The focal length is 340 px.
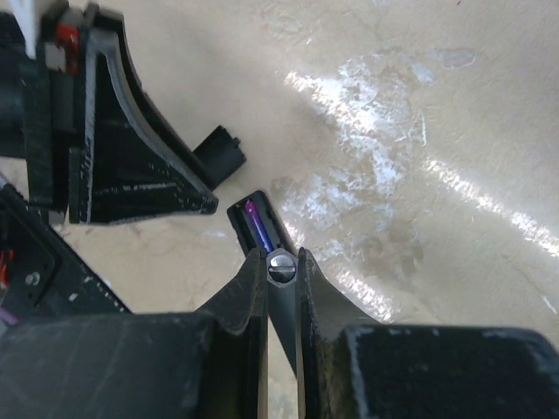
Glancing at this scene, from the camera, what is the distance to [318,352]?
45 mm

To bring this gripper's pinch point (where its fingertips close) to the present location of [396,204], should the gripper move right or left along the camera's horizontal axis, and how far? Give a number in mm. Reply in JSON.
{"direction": "right", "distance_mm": 79}

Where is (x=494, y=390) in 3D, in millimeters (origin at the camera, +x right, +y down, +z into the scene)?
(18, 16, 30)

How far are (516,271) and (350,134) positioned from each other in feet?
0.471

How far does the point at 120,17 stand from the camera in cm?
17.4

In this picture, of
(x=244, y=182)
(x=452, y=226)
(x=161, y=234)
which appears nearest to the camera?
(x=452, y=226)

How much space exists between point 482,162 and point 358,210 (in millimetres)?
87

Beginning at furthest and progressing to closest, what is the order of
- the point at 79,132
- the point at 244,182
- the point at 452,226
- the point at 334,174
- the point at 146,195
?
the point at 244,182 → the point at 334,174 → the point at 452,226 → the point at 146,195 → the point at 79,132

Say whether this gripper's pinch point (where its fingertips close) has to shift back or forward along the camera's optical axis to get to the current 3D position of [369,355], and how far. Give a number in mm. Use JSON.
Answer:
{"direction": "back", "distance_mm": 117}

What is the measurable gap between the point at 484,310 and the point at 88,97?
0.846ft

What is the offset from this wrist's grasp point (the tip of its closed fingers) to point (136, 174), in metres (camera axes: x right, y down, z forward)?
(-0.081, -0.040, 0.038)

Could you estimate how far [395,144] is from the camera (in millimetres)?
244

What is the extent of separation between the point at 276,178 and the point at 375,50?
12.0 cm

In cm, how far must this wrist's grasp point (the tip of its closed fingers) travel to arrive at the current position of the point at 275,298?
12.3

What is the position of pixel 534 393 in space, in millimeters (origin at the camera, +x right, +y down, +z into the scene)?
(22, 16, 30)

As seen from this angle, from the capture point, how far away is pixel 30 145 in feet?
0.492

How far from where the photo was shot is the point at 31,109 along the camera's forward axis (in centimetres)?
14.3

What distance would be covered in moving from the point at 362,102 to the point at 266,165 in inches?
3.46

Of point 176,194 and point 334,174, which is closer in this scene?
point 176,194

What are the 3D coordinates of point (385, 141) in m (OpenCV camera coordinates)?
(0.071, -0.053, 0.247)

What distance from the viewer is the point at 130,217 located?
0.198 m

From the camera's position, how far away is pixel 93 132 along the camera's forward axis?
163 mm

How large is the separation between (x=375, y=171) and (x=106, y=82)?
0.177 m

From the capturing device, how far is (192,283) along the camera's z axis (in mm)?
307

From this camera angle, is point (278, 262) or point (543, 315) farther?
point (543, 315)

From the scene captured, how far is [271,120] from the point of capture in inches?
10.97

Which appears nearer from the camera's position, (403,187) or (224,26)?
(403,187)
